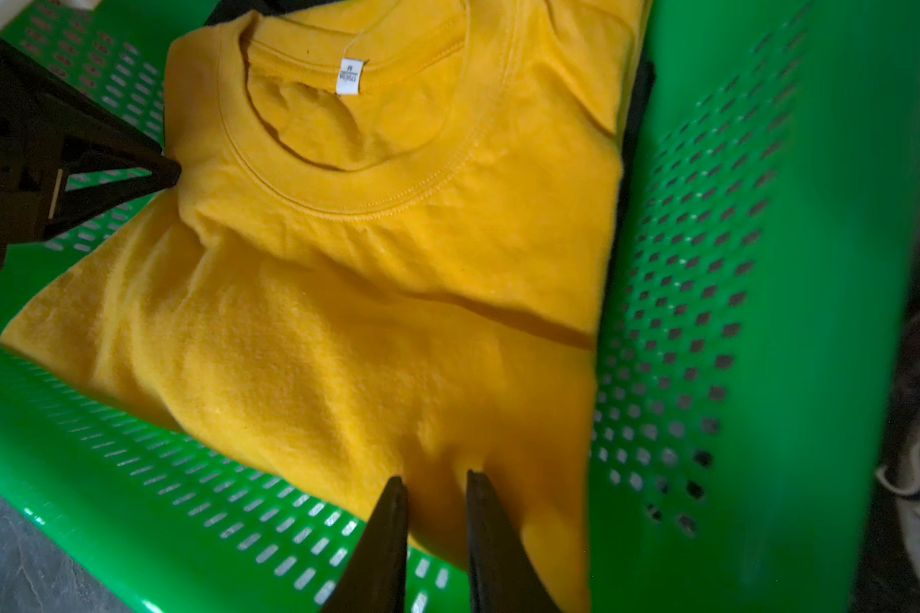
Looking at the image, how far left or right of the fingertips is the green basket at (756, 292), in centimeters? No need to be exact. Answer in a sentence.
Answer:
Laterally, the green basket at (756, 292) lies away from the gripper tips by 8 cm to the right.
